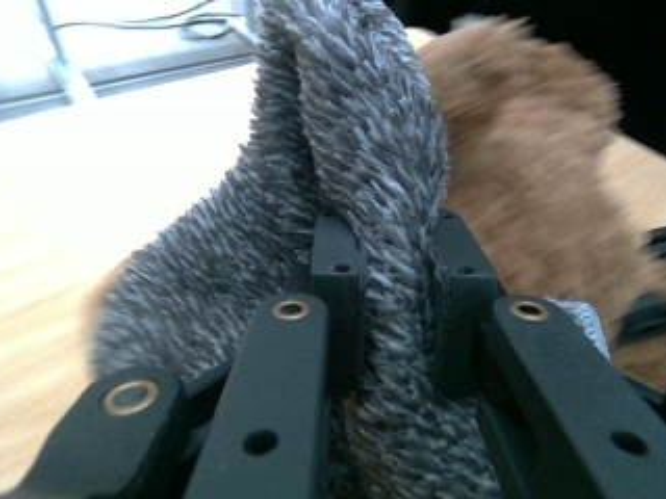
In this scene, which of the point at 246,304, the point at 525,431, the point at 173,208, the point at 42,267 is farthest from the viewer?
the point at 173,208

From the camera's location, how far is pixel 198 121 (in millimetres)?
406

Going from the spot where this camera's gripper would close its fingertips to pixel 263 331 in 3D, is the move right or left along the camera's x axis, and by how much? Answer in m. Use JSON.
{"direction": "left", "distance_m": 0.021}

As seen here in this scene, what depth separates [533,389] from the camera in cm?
5.9

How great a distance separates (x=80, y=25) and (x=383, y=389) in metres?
2.027

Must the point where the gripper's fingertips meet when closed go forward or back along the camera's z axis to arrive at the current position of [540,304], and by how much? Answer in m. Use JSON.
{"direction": "back", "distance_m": 0.030}

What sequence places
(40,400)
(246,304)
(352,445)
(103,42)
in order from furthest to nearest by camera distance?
(103,42)
(40,400)
(246,304)
(352,445)

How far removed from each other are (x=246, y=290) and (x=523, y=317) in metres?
0.071

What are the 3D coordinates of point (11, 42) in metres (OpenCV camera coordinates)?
(-1.086, -0.701, 1.576)

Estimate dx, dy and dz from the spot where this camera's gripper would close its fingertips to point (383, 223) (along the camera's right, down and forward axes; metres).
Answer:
(0.000, -0.001, -0.013)

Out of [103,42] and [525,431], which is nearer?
[525,431]

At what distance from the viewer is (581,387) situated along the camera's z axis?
5.7 cm

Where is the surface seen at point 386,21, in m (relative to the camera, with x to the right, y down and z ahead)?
(0.012, -0.050, 0.098)

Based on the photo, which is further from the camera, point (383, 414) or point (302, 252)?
point (302, 252)

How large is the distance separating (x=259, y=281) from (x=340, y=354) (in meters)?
0.042

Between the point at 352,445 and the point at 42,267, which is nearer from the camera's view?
the point at 352,445

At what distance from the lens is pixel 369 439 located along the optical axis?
89 mm

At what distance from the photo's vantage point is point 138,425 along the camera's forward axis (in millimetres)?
57

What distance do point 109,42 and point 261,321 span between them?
2.080 m

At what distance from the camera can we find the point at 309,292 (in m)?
0.089

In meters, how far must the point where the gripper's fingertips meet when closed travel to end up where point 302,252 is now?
0.023

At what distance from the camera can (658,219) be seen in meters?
0.364

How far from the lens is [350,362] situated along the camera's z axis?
0.085 metres

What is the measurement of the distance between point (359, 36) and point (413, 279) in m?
0.053

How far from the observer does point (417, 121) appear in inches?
3.86

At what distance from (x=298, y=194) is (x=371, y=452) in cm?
6.5

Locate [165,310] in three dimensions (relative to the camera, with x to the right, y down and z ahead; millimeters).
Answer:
(-42, 16, 117)
